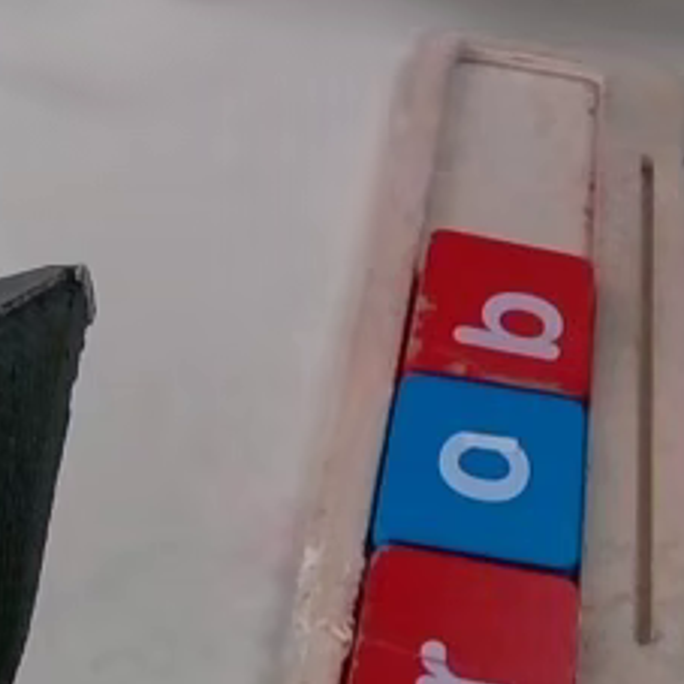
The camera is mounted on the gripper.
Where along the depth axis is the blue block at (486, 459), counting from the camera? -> 18.9 cm.
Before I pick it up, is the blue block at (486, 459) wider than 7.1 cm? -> No.
